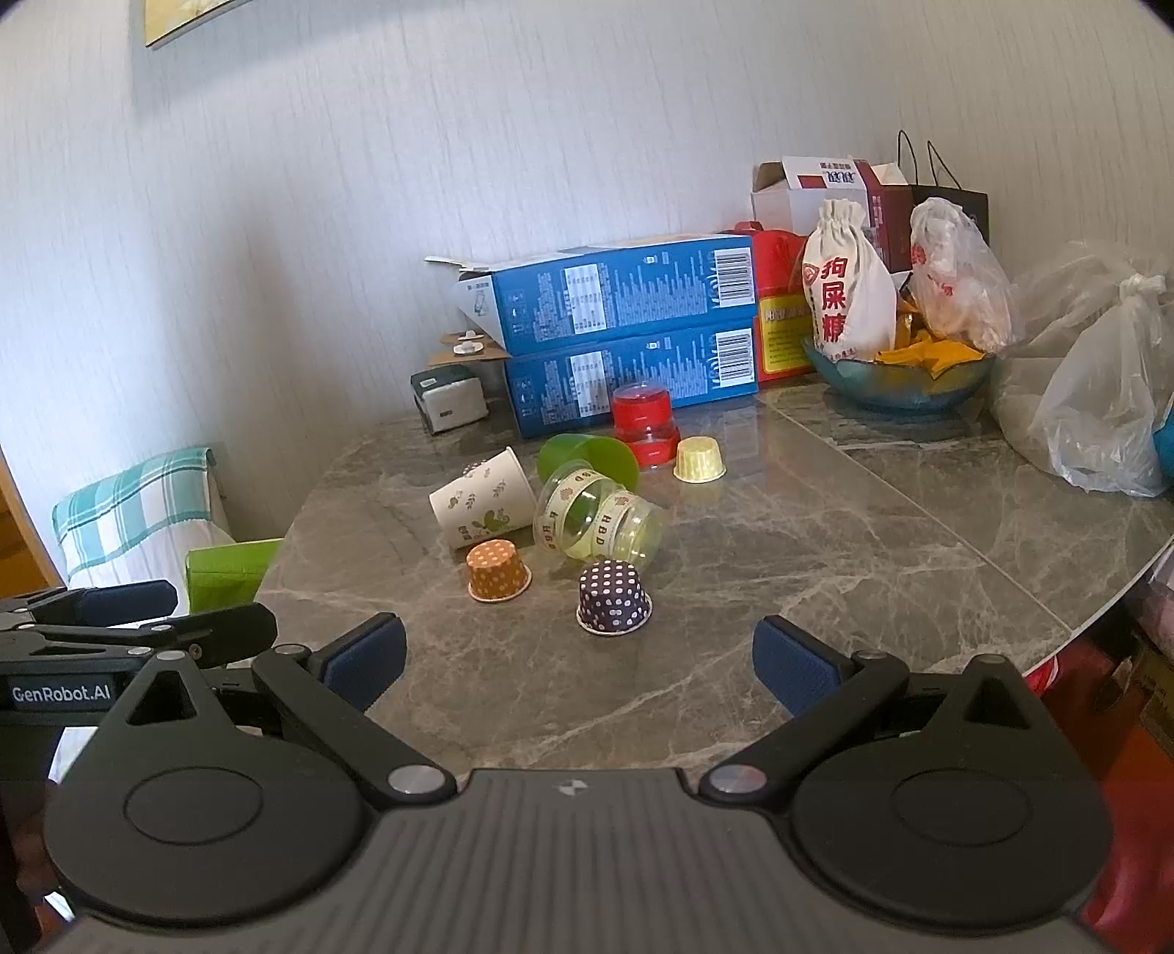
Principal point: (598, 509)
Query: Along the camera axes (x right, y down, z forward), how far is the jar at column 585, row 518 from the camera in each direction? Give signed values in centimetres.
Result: (0.1, 1.9, 38.6)
